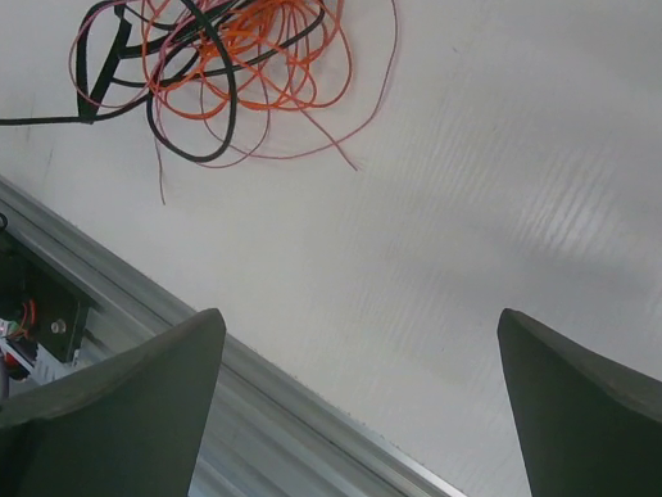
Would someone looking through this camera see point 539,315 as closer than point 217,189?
Yes

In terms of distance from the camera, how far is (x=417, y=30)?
0.920 feet

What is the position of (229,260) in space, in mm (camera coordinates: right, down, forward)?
(-72, 8, 361)

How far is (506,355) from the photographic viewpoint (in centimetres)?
14.0

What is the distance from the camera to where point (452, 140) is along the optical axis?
0.272 m

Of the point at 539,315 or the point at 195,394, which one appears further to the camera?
the point at 539,315

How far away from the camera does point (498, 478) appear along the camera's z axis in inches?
10.42

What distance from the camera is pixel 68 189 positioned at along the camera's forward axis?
458mm

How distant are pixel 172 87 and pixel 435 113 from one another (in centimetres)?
19.6

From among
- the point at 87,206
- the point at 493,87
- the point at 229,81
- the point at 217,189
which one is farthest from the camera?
the point at 87,206

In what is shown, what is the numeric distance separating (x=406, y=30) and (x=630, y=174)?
0.144 metres

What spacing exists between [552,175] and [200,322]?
7.53 inches

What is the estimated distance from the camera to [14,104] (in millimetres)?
497

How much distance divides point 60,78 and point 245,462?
14.25 inches

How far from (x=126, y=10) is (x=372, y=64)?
0.229m

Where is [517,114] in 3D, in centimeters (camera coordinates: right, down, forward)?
(9.6, -6.8, 25.3)

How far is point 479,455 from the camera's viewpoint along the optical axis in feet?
0.886

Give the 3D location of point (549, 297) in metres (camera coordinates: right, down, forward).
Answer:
(0.112, 0.025, 0.248)

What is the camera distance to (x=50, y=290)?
18.08 inches

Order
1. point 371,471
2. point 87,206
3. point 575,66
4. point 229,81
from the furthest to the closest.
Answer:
point 87,206, point 229,81, point 371,471, point 575,66

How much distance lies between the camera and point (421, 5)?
0.914ft

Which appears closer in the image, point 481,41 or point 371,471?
point 481,41

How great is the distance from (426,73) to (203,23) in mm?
154
